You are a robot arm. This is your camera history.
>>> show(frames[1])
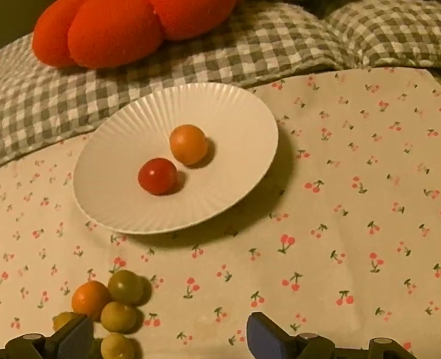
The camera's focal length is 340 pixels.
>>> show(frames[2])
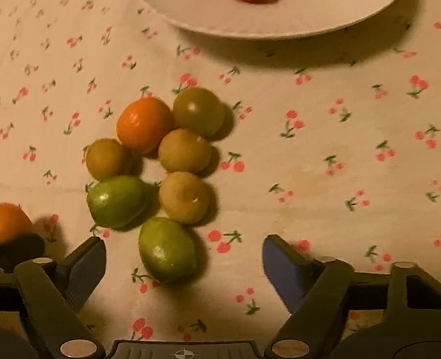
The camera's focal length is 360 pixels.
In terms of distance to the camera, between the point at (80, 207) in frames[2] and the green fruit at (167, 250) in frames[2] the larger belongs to the point at (80, 207) in frames[2].
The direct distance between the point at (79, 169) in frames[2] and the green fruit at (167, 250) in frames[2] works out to 10 cm.
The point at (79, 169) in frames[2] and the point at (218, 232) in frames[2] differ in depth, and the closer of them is the point at (218, 232) in frames[2].
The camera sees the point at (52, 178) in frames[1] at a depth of 41 cm.
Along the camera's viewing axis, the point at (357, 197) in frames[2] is 18 cm out.
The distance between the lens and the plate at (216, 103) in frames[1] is 39 cm.
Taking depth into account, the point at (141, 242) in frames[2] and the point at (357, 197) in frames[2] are 11 cm apart.
